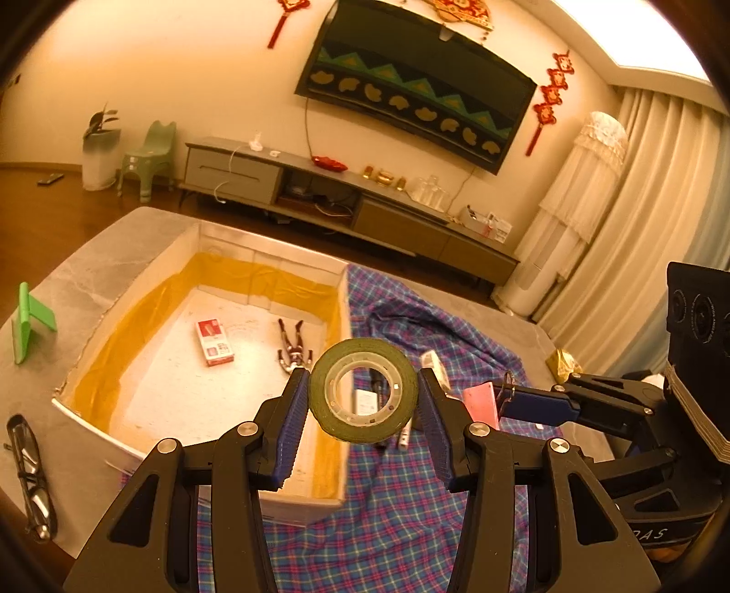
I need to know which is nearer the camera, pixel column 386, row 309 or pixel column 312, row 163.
pixel column 386, row 309
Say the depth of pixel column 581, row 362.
around 1.47 m
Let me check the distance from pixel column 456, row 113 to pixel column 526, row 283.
around 1.26 m
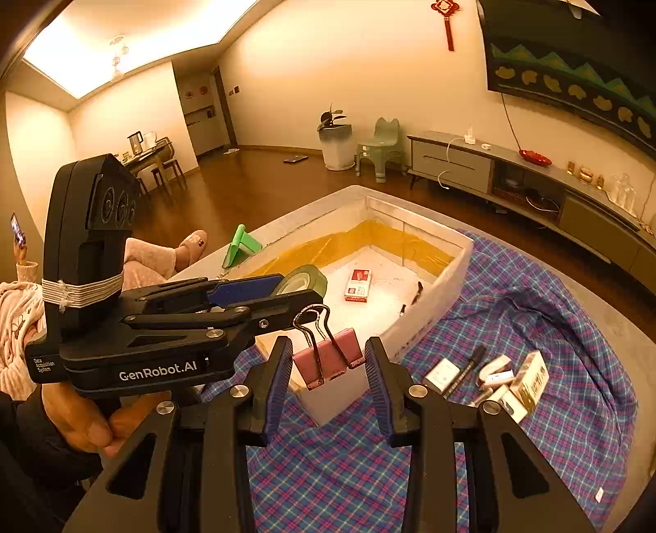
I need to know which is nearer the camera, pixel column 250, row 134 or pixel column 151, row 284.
pixel column 151, row 284
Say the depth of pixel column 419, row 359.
around 0.33 m
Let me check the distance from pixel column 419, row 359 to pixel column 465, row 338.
around 0.08 m
